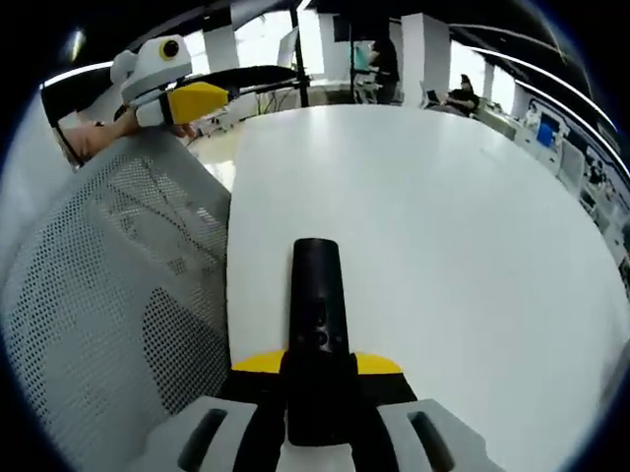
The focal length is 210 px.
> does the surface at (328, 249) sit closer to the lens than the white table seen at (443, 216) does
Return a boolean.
true
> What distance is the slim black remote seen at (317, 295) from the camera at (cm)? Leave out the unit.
12.6
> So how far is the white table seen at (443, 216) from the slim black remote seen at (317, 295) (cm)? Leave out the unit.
17.4
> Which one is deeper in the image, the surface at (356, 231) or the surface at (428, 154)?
surface at (428, 154)
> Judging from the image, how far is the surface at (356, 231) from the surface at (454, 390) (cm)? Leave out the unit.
16.2
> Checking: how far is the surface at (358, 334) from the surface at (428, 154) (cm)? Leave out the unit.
34.3
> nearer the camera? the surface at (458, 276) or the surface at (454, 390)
surface at (454, 390)
